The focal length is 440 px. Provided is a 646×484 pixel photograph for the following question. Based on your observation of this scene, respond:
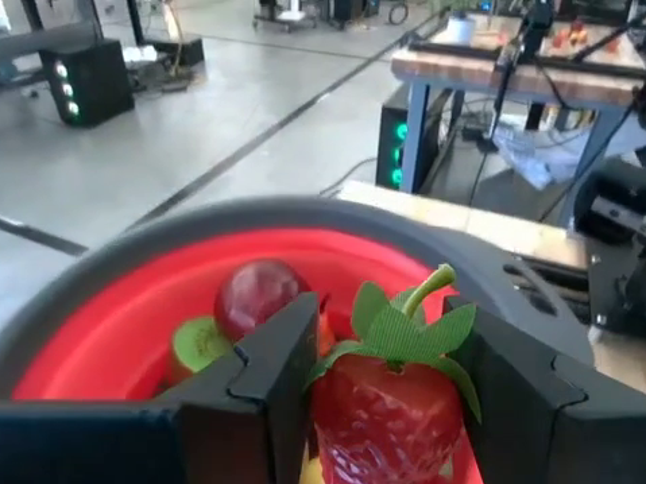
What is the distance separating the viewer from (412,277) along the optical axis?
0.214 m

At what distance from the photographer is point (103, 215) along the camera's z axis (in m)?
2.087

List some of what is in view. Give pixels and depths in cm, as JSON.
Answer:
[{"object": "green lime", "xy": [196, 343], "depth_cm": 19.6}, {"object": "red bowl", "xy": [113, 339], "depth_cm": 19.2}, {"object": "dark-red plum", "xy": [262, 297], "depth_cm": 19.3}, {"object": "strawberry", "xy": [385, 397], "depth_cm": 8.3}]

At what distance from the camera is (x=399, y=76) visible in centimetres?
141.5

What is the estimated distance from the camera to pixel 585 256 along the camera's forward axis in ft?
1.690

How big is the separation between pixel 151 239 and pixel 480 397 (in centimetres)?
17.6

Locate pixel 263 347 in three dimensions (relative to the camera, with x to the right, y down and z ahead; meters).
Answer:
(-0.010, 0.018, 0.076)

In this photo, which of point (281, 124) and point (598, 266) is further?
point (281, 124)

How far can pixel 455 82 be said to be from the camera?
4.427ft

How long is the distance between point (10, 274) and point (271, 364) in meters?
2.071

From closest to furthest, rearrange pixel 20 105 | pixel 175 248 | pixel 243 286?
pixel 243 286
pixel 175 248
pixel 20 105

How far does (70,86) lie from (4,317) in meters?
3.070

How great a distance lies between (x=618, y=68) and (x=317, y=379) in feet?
5.140

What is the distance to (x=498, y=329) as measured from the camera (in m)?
0.083

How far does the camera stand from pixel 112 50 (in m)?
2.878

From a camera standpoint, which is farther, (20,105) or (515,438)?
(20,105)

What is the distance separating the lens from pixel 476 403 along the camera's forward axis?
84 millimetres

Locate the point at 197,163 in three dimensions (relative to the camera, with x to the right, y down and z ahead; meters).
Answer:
(-0.709, -0.443, 2.517)
